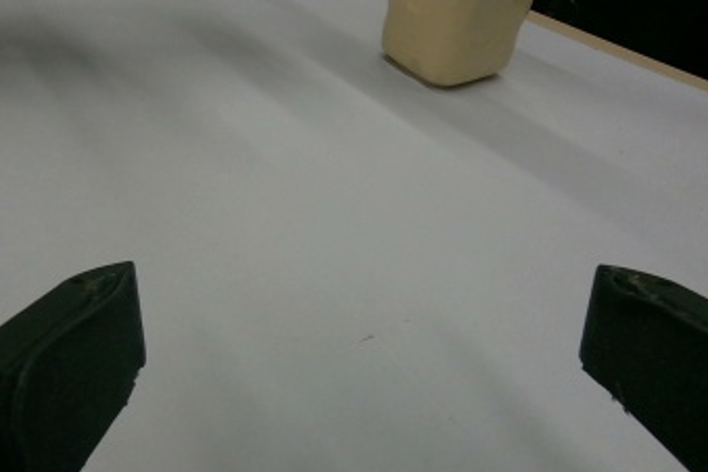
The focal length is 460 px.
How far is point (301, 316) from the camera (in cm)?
18.5
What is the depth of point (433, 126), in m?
0.301
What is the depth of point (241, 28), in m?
0.402
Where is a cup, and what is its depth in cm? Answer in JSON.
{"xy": [454, 38], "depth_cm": 30.6}
